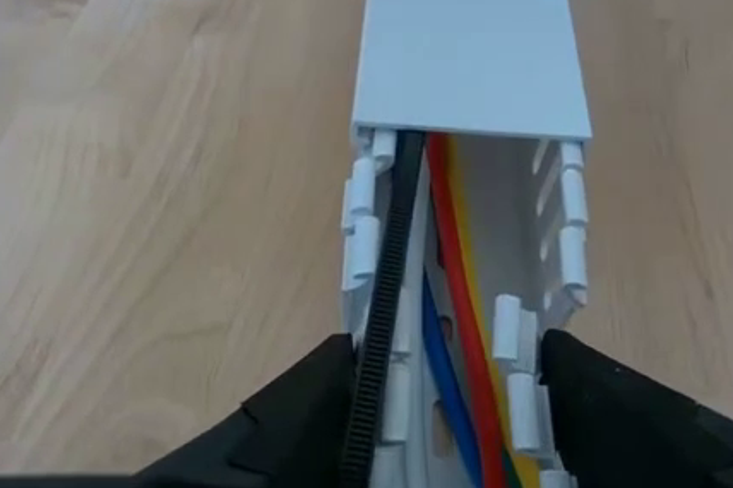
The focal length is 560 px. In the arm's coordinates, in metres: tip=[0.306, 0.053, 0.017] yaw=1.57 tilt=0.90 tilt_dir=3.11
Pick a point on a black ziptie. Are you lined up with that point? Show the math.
Black ziptie: at (387, 276)
Spot straight below the gripper: (449, 387)
Offset right in the image ≈ -0.014 m
Offset up in the image ≈ 0.010 m
Image right, in the arm's axes = (cos(yaw), sin(yaw)) = (cos(1.57), sin(1.57)) = (0.001, 1.000)
Image up, in the arm's axes = (-sin(yaw), cos(yaw)) = (-1.000, 0.001)
Move = offset right × image right + offset up × image up = -0.014 × (0.001, 1.000) + 0.010 × (-1.000, 0.001) = (-0.010, -0.014) m
New position = tip + move = (0.306, 0.053) + (-0.010, -0.014) = (0.296, 0.039) m
Length of the move = √((-0.010)² + (-0.014)²) = 0.017 m
Lined up (within 0.02 m)? 0.017 < 0.02, so yes
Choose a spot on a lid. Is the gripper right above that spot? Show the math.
Lid: at (471, 36)
Spot straight below the gripper: (449, 387)
Offset right in the image ≈ 0.004 m
Offset up in the image ≈ 0.066 m
Image right, in the arm's axes = (cos(yaw), sin(yaw)) = (cos(1.57), sin(1.57)) = (0.001, 1.000)
Image up, in the arm's axes = (-sin(yaw), cos(yaw)) = (-1.000, 0.001)
Move = offset right × image right + offset up × image up = 0.004 × (0.001, 1.000) + 0.066 × (-1.000, 0.001) = (-0.066, 0.004) m
New position = tip + move = (0.306, 0.053) + (-0.066, 0.004) = (0.240, 0.057) m
Length of the move = √((-0.066)² + 0.004²) = 0.066 m
Lined up (within 0.02 m)? 0.066 ≥ 0.02, so no
